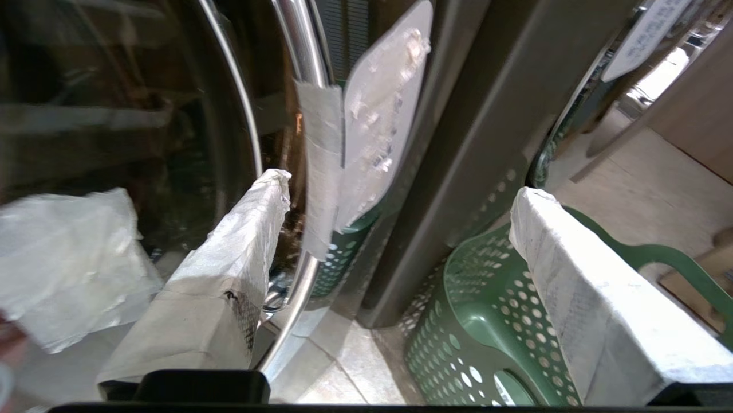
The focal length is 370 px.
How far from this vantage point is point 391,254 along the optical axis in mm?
423

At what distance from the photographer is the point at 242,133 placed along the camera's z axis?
0.170 m

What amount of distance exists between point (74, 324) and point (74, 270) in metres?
0.024

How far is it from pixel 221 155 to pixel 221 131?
0.043 ft

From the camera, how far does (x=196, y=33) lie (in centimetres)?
12.9

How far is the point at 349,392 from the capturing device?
62.4cm

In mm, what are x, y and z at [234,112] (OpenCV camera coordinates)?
(-57, -42, 161)

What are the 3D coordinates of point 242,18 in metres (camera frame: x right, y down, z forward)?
(-0.044, -0.068, 0.132)

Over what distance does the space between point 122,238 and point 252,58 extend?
80 mm

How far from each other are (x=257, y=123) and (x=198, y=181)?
4.0cm

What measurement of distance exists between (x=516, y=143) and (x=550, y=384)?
47.2 centimetres

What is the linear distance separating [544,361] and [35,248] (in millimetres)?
669

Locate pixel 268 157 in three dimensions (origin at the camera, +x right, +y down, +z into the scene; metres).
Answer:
(-0.049, -0.027, 0.187)

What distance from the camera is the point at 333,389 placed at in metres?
0.623

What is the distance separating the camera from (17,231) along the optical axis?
9.1cm

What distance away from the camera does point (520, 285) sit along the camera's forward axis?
0.589 m

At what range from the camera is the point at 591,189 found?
108.8 centimetres

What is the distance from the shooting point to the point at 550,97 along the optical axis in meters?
0.279
